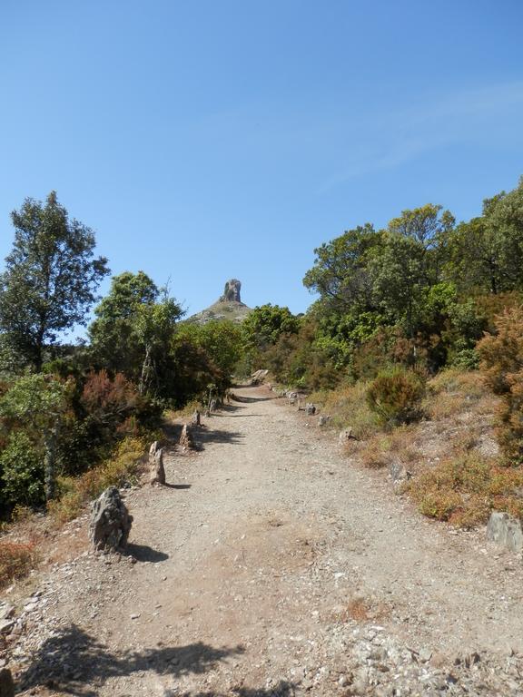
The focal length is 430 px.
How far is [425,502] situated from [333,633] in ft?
12.9

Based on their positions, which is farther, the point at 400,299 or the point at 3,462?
the point at 400,299

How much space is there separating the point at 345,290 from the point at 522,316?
17671mm

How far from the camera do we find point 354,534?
7.68 m

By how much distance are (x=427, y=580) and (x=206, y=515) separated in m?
4.48

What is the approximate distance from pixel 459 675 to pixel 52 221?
56.1 feet

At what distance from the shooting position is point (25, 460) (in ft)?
34.8

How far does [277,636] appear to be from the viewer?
5.09m

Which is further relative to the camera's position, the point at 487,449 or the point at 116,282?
the point at 116,282

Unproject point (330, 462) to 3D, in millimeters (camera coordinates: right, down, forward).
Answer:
(2033, 3336, 12477)

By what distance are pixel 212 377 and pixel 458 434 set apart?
1380cm

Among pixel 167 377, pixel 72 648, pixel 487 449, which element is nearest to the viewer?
pixel 72 648

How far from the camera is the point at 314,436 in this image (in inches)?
628

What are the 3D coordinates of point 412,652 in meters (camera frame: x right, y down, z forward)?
(1.63, 3.28, 4.59)

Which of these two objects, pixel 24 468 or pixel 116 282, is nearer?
pixel 24 468

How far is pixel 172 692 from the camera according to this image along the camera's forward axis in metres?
4.41

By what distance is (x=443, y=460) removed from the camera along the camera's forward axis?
9.82 metres

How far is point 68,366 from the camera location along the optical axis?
1625 cm

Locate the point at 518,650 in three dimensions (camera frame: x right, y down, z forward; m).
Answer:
(2.73, 3.21, 4.54)

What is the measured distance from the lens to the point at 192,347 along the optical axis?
2102cm

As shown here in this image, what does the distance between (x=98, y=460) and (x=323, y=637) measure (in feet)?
29.2

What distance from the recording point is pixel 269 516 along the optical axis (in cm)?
841

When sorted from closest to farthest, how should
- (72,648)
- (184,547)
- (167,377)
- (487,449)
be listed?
(72,648), (184,547), (487,449), (167,377)
